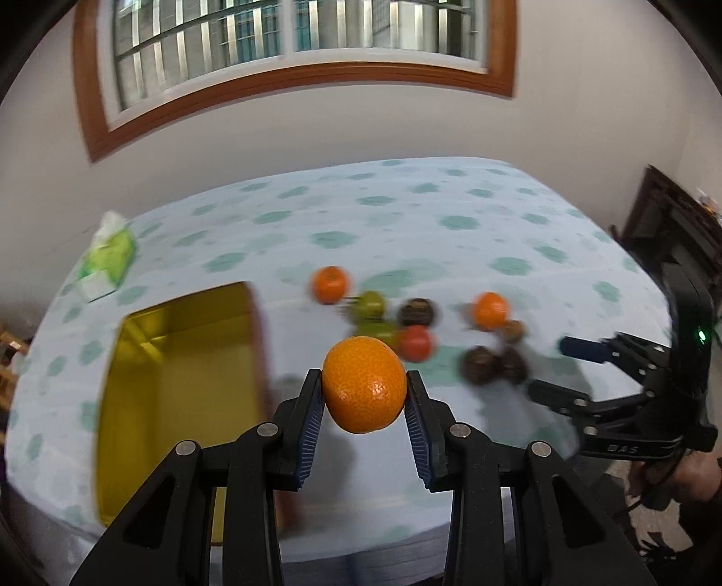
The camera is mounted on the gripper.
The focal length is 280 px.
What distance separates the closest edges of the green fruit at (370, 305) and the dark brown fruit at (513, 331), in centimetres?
12.1 centimeters
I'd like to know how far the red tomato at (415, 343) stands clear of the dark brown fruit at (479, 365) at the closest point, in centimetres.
2.7 centimeters
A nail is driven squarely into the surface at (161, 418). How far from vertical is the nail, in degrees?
1°
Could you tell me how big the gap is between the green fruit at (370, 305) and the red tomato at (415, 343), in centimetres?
2.5 centimeters
